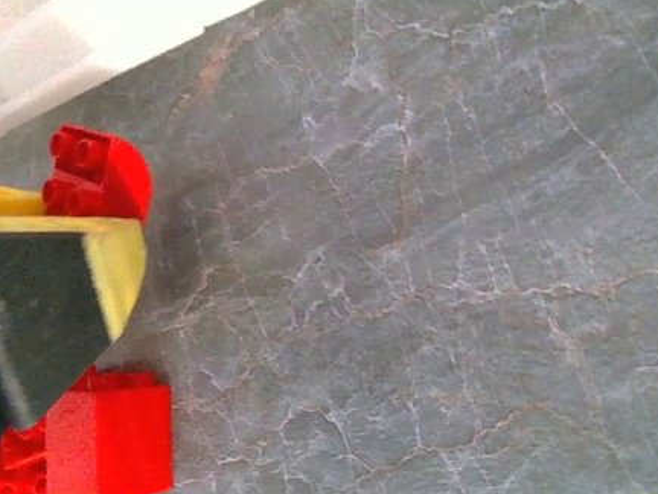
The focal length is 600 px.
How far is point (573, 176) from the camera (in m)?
0.14
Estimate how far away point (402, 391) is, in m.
0.16
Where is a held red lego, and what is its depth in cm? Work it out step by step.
Pixel: (93, 176)
Opposite edges: (52, 169), (151, 179)
Size in the image = √((151 − 52)² + (179 − 169)²) = 100 px
Actual size ≈ 3.3 cm
Depth = focal length × actual size / size in the image = 600 × 3.3 / 100 = 19.8 cm
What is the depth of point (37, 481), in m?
0.25
